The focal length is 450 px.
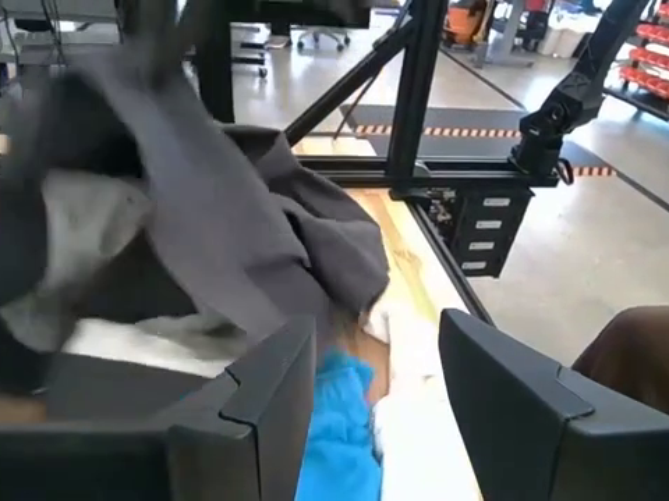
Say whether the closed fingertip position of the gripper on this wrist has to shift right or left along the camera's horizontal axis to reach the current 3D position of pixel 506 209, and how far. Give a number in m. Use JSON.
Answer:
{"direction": "right", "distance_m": 0.280}

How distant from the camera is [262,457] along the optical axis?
0.062 metres

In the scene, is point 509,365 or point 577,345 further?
point 577,345

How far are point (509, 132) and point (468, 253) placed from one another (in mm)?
2356

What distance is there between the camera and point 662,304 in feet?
5.571

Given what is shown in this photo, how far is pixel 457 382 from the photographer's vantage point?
9.1cm

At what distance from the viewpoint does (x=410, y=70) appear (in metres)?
0.602

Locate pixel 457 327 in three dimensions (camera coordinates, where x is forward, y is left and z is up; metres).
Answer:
(0.092, -0.025, -0.016)

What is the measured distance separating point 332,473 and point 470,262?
58.8cm

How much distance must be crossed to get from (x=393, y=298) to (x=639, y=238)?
2.110 m

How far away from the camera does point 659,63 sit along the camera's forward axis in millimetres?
3369

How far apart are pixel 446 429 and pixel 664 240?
7.602 ft

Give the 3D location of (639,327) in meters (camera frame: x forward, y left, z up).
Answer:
(0.664, -0.456, -0.116)

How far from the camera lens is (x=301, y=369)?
0.086m

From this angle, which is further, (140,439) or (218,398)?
(218,398)

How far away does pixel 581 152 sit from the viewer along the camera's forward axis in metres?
2.934

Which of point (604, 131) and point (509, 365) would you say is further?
point (604, 131)

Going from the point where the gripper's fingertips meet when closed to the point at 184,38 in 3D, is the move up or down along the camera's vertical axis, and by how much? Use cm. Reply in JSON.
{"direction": "up", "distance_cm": 12.9}

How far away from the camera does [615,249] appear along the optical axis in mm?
1991

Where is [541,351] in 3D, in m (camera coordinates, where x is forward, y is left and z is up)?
(1.434, -0.666, -0.325)

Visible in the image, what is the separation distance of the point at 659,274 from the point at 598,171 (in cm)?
104.9

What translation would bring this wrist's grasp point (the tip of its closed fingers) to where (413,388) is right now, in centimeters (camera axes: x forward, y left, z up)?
(25.8, -5.3, -9.3)

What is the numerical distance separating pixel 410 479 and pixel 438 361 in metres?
0.116

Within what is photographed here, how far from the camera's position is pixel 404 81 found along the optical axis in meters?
0.613

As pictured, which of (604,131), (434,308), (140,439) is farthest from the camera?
(604,131)

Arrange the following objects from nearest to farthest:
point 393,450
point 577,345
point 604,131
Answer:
point 393,450
point 577,345
point 604,131

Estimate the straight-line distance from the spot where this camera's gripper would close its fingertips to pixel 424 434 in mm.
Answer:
251
